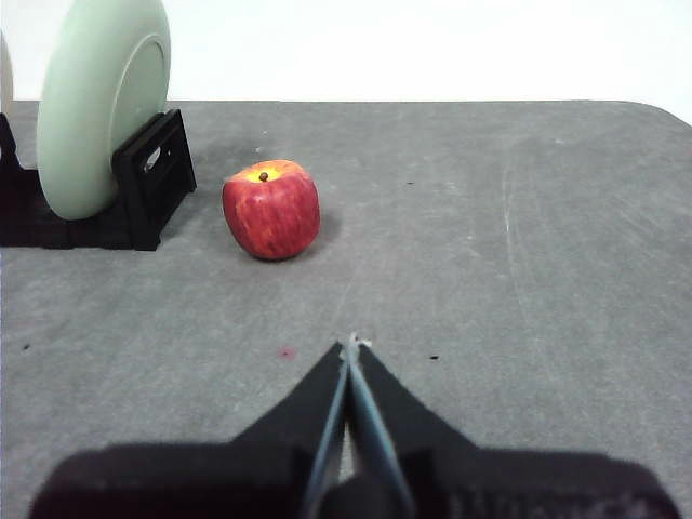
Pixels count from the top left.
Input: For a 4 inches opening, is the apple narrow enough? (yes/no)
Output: Yes
